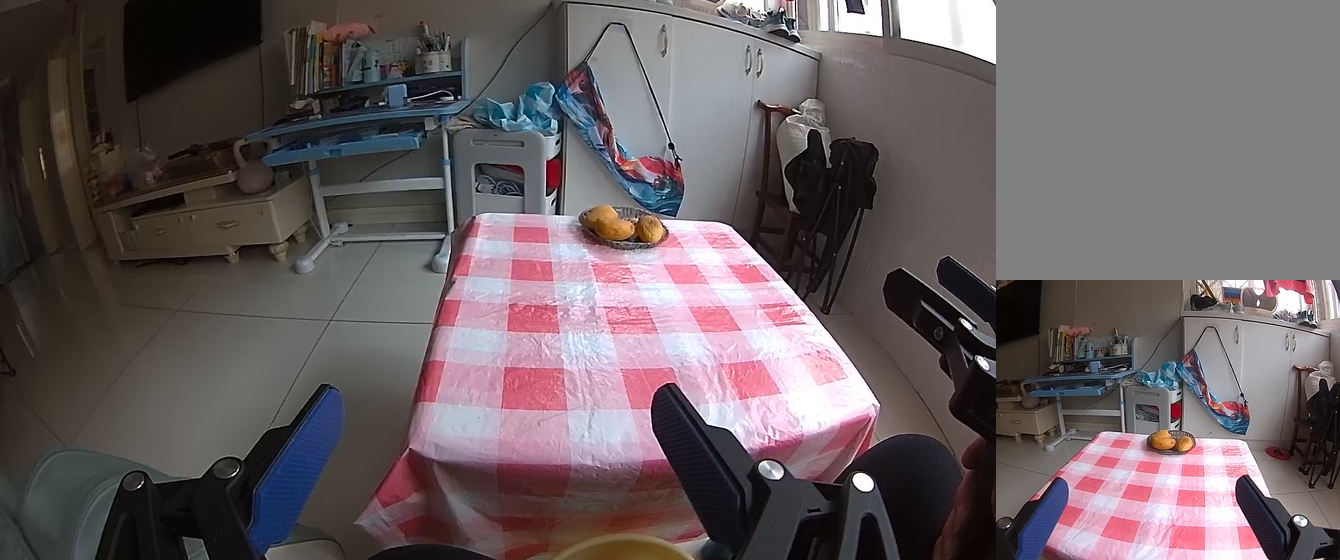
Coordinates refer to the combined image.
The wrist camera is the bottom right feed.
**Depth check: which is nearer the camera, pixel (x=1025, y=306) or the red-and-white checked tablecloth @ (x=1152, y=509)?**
The red-and-white checked tablecloth @ (x=1152, y=509)

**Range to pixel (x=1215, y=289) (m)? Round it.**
1.57 meters

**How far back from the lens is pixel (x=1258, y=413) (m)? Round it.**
1.43 meters

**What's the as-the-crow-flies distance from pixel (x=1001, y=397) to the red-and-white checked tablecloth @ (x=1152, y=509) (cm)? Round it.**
193 centimeters

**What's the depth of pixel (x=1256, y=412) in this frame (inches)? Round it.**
56 inches

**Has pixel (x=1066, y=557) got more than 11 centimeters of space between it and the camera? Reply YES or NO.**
YES

